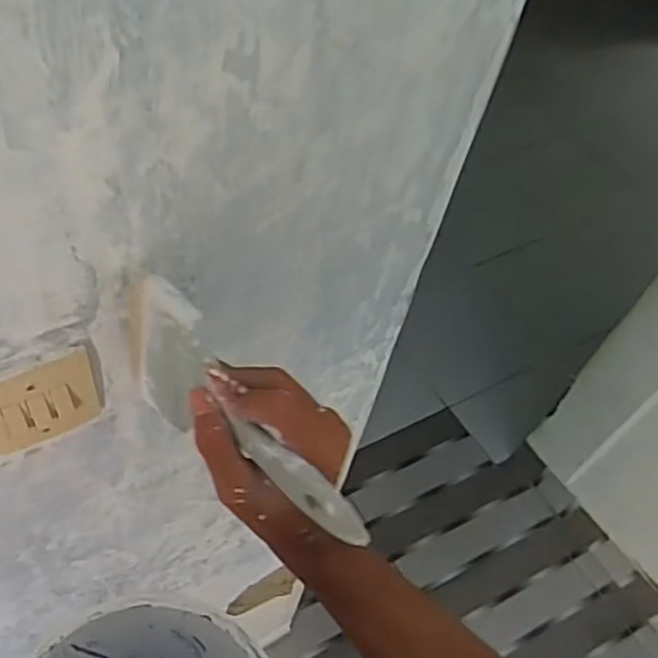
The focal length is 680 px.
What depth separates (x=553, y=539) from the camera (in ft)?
6.135

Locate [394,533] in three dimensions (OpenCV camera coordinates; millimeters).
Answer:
(179, 571, 1876)

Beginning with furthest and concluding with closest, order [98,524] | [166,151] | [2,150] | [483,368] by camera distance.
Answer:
[483,368]
[98,524]
[166,151]
[2,150]

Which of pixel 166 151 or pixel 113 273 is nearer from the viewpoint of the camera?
pixel 166 151

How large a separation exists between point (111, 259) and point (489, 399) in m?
1.885

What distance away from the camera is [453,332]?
7.866ft

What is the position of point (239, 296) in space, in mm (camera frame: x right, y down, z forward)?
(-62, -22, 470)

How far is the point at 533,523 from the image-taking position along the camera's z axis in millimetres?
1902

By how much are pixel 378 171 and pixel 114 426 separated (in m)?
0.262

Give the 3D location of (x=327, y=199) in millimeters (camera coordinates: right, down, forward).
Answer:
(-3, -80, 448)

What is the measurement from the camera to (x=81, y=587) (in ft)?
2.231

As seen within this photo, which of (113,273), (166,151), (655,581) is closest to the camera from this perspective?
(166,151)

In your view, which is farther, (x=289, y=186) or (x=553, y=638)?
(x=553, y=638)

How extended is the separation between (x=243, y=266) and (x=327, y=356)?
181 mm

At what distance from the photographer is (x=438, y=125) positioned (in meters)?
0.461

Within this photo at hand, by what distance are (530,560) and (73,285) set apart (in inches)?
68.07

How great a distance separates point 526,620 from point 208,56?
1764mm

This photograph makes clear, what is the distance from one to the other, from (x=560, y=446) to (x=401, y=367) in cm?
69.4

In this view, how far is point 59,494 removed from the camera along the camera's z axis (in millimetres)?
524

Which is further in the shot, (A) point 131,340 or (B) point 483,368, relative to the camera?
(B) point 483,368

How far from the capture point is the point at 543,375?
7.336 ft

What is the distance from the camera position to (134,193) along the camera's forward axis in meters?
0.353

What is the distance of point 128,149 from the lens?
0.332 m
